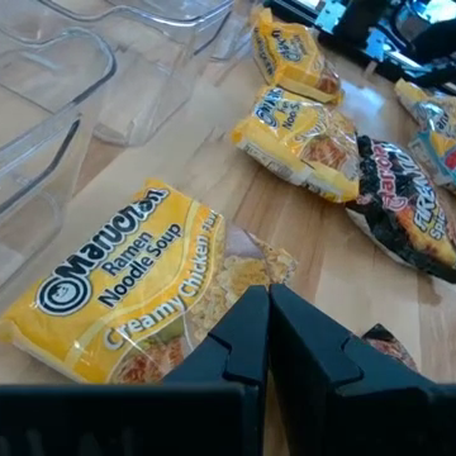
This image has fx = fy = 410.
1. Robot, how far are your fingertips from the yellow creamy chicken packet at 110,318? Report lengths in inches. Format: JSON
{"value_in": 4}
